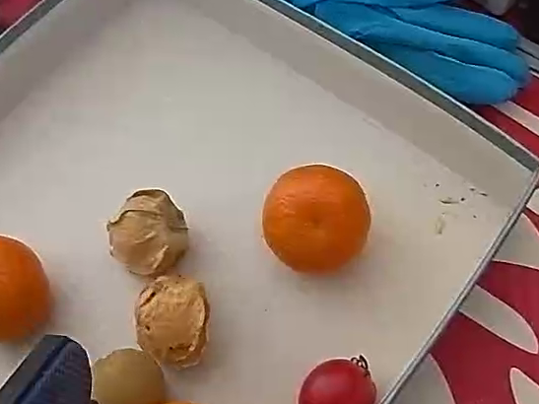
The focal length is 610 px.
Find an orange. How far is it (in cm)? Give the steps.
Pixel: (313, 210)
Edge pixels: (262, 218), (370, 218)
Size in pixels = 370 - 262 = 108 px
True size ≈ 3.4 cm
Depth = focal length * true size / size in pixels = 610 * 3.4 / 108 = 19.2 cm
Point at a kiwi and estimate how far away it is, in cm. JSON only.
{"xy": [127, 379], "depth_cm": 17.0}
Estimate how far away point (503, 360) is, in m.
0.196
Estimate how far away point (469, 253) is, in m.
0.213
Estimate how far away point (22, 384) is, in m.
0.085
